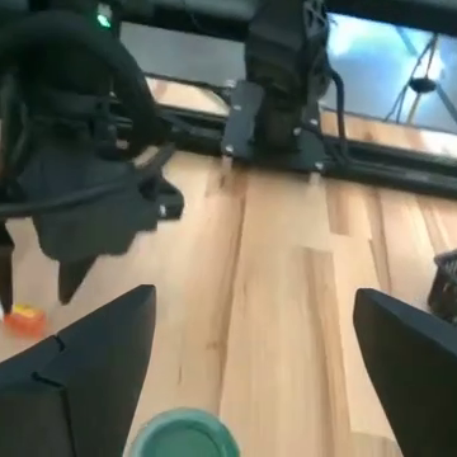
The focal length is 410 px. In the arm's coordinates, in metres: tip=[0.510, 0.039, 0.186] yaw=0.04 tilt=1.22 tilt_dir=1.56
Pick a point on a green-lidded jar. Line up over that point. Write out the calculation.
Green-lidded jar: at (184, 432)
Going straight down, the gripper lands at: (222, 438)
Gap right in the image ≈ -0.016 m
Gap up in the image ≈ 0.003 m
Image right, in the arm's axes = (cos(yaw), sin(yaw)) = (cos(0.04), sin(0.04)) = (0.999, 0.040)
Image up, in the arm's axes = (-sin(yaw), cos(yaw)) = (-0.040, 0.999)
Move = gap right × image right + gap up × image up = -0.016 × (0.999, 0.040) + 0.003 × (-0.040, 0.999) = (-0.016, 0.002) m
Target = tip + move = (0.510, 0.039) + (-0.016, 0.002) = (0.494, 0.041) m
Distance to move = √((-0.016)² + 0.002²) = 0.016 m
Lined up already (within 0.02 m)? 0.016 < 0.02, so yes
